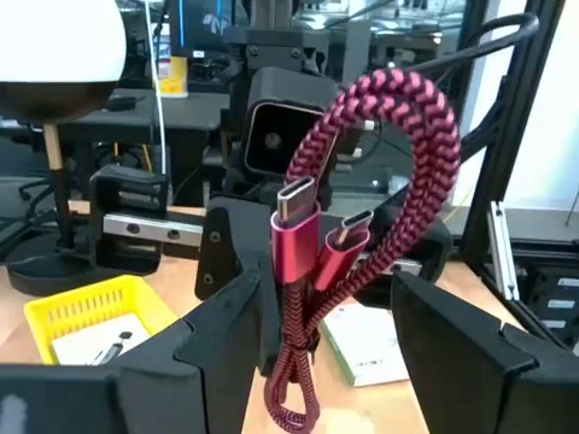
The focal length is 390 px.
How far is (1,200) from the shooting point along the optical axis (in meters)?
3.008

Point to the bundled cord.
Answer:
(374,205)

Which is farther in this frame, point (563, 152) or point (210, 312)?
point (563, 152)

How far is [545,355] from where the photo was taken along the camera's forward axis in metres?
0.061

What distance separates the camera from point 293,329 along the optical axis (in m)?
0.115

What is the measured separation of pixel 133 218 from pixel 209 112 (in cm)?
92.5

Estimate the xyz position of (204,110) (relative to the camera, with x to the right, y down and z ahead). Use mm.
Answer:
(-240, -300, 1093)

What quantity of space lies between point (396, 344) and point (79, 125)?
2.800ft

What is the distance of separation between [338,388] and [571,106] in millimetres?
3775

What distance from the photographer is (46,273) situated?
0.484m

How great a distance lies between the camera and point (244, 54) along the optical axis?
24.6 centimetres

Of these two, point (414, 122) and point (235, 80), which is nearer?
point (414, 122)

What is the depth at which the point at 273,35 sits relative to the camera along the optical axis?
238mm

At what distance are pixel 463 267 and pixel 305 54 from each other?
1.729 feet

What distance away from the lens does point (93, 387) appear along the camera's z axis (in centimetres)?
3.5

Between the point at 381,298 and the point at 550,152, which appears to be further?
the point at 550,152

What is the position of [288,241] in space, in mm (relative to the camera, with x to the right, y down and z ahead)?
(0, 6, 88)

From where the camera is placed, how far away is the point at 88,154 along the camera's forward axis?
242.7 cm
